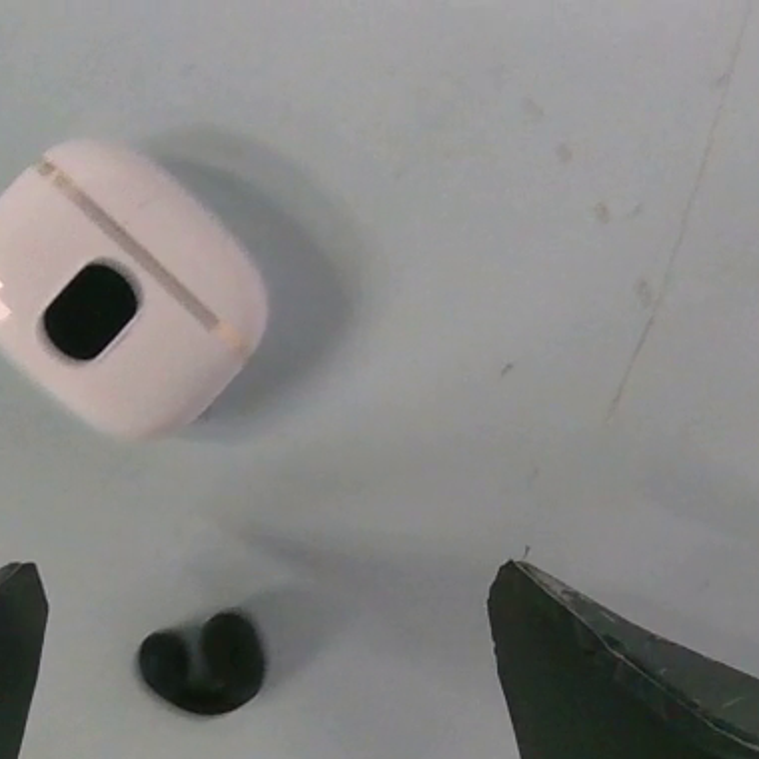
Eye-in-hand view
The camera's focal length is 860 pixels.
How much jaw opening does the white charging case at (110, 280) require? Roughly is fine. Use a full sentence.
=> For the white charging case at (110, 280), the width is 5 centimetres.
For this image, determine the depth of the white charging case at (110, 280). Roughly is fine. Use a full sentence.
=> Measured from the camera, the white charging case at (110, 280) is 15 centimetres away.
